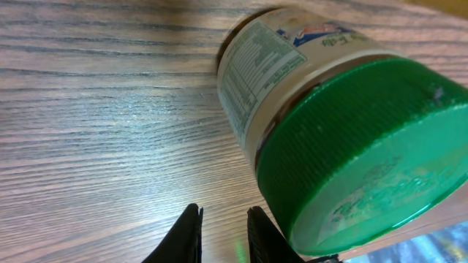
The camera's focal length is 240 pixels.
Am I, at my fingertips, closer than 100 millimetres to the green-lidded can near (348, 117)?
yes
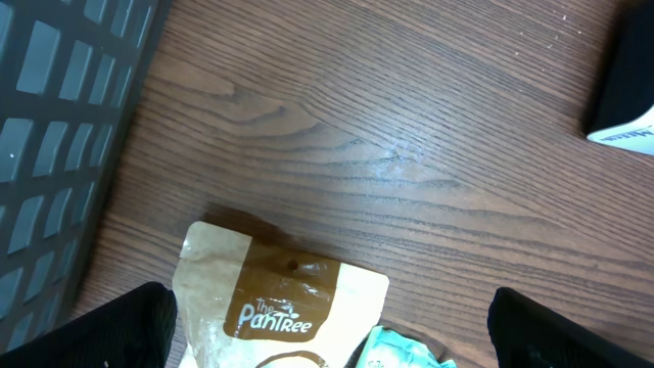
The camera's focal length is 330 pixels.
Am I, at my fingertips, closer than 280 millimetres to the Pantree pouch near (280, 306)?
yes
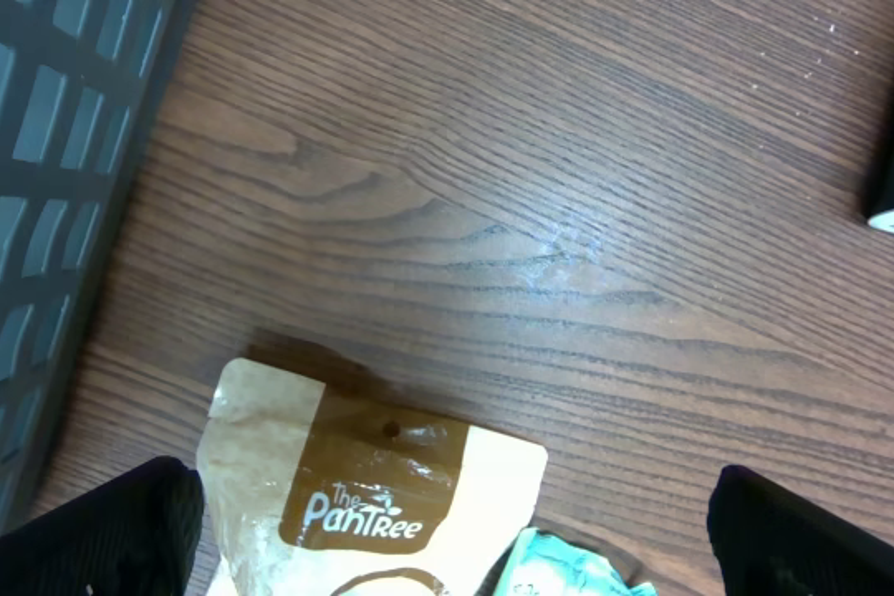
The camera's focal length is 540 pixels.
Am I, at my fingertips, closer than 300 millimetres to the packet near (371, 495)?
yes
